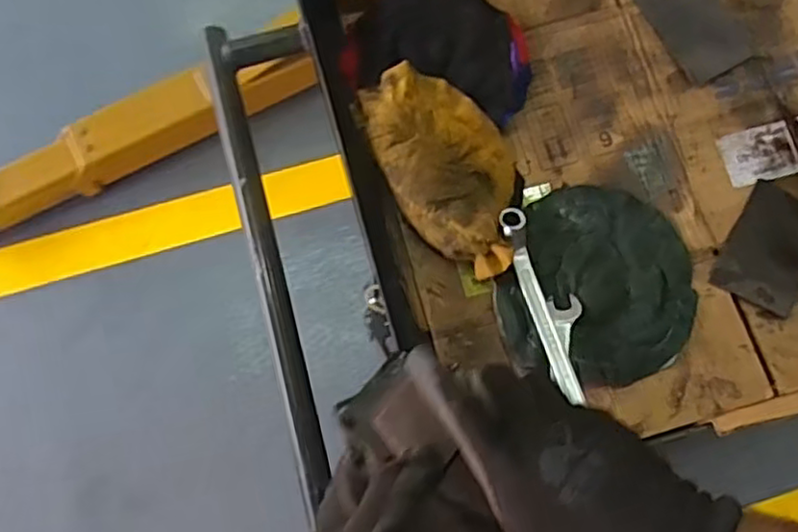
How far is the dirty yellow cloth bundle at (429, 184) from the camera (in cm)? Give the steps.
Edges: (399, 63), (503, 272)
Physical size ≈ 19.6 cm
Size in the image = sqrt((503 - 399)^2 + (272 - 63)^2) = 233 px
Focal length ≈ 670 px
Depth = focal length * physical size / size in the image = 670 * 19.6 / 233 = 56.4 cm
